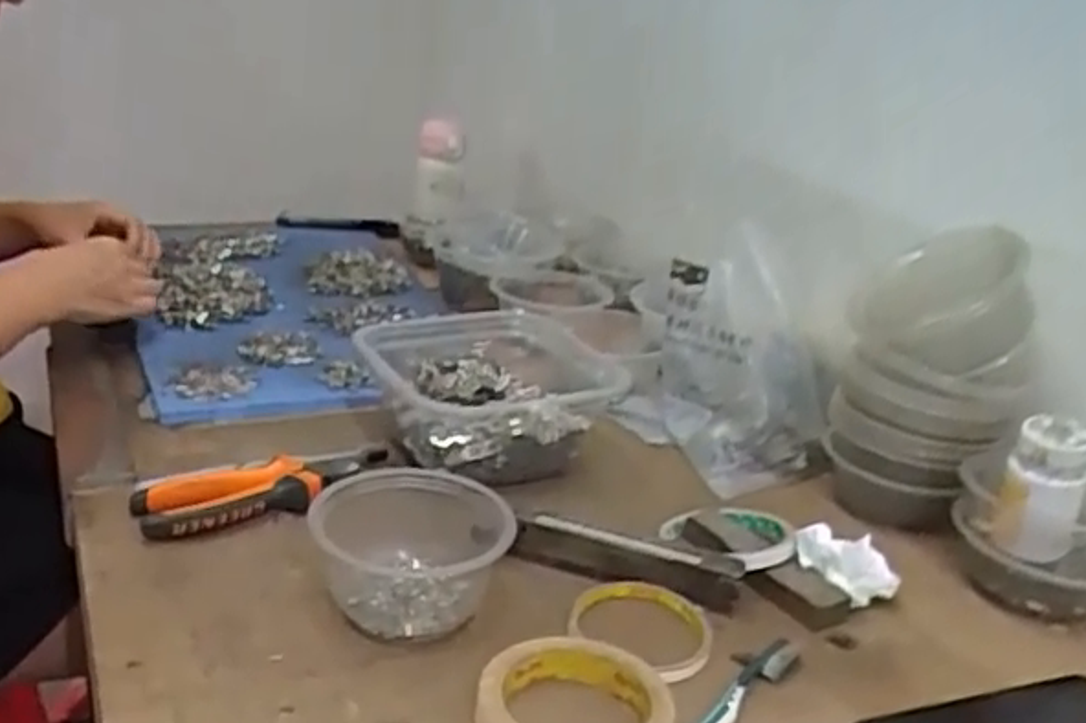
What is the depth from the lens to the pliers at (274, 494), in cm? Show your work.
Edges: (128, 507), (387, 461)
Physical span parallel to the image plane ≈ 17.8 cm
Span in pixels = sqrt((387 - 128)^2 + (507 - 461)^2) = 263 px
Focal length ≈ 1060 px
Depth = focal length * physical span / span in pixels = 1060 * 17.8 / 263 = 71.7 cm
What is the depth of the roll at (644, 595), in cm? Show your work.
Edges: (576, 597), (707, 662)
Physical span parallel to the image plane ≈ 8.6 cm
Span in pixels = sqrt((707 - 576)^2 + (662 - 597)^2) = 146 px
Depth = focal length * physical span / span in pixels = 1060 * 8.6 / 146 = 62.4 cm
